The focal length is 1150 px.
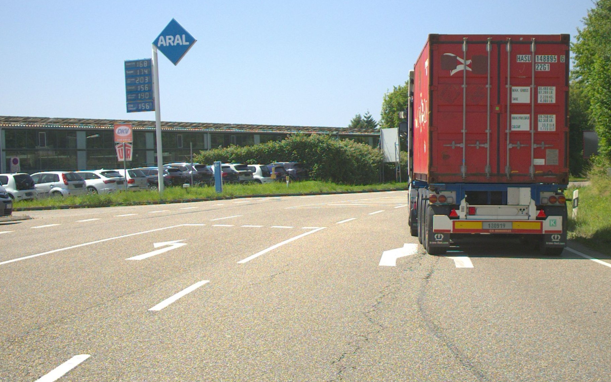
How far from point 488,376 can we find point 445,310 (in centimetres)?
420

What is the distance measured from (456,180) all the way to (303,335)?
30.5ft

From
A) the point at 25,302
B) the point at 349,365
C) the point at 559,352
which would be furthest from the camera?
the point at 25,302

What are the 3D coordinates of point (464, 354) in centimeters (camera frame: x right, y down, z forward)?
(134, 137, 973)

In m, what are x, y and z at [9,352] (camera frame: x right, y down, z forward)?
(-2.43, 1.31, 9.49)

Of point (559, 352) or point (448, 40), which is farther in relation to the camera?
point (448, 40)

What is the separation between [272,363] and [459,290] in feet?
20.7

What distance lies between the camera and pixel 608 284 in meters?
15.8

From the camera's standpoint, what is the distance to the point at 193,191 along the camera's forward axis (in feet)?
167

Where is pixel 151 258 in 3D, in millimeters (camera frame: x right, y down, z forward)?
(-2515, 1099, 18876)

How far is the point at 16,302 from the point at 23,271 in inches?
150

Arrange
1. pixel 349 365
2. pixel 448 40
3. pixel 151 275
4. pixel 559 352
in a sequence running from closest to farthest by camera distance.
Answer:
pixel 349 365
pixel 559 352
pixel 151 275
pixel 448 40

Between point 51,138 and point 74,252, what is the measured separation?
57405 mm

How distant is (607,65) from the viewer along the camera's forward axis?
164 ft

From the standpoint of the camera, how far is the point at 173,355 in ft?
31.0

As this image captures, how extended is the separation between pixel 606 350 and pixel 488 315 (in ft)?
8.17

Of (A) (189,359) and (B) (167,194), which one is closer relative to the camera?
(A) (189,359)

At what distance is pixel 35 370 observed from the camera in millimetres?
8700

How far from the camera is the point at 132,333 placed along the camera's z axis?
35.2 feet

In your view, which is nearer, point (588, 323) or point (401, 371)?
point (401, 371)

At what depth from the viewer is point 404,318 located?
12108mm

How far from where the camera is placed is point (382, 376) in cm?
854

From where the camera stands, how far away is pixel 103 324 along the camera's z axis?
37.0 feet
